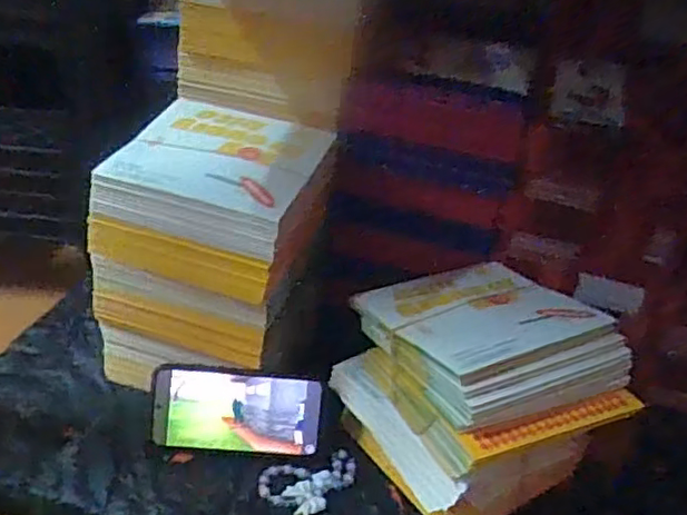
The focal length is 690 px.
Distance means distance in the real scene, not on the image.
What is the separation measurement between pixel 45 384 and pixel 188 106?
313 mm

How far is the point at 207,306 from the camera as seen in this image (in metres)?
0.636

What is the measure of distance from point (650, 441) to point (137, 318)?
1.885 ft

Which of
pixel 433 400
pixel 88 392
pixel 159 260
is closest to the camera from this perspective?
pixel 433 400

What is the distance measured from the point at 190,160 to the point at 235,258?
10.1 centimetres

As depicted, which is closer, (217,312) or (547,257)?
(217,312)

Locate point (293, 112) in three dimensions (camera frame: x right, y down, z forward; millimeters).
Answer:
(-51, -146, 702)

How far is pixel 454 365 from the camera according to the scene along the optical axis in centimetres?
53.3

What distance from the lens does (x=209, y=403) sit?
0.641 metres

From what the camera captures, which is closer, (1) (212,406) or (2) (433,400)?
(2) (433,400)

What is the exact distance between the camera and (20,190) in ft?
3.106

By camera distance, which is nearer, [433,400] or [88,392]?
[433,400]

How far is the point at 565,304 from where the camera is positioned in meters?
0.627

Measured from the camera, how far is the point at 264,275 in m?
0.595

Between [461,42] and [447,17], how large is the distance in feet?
0.102

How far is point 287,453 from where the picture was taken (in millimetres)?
649

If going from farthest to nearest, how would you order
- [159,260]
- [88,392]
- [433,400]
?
[88,392] → [159,260] → [433,400]

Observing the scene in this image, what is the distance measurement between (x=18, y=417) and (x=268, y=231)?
1.006ft

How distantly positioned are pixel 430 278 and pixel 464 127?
16.6 centimetres

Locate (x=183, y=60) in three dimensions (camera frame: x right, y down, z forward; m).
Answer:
(-0.164, -0.202, 0.711)

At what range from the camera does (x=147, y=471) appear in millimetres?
619

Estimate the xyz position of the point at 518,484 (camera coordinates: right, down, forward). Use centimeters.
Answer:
(15.3, 19.9, 60.8)

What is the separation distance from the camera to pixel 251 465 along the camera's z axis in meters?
0.642
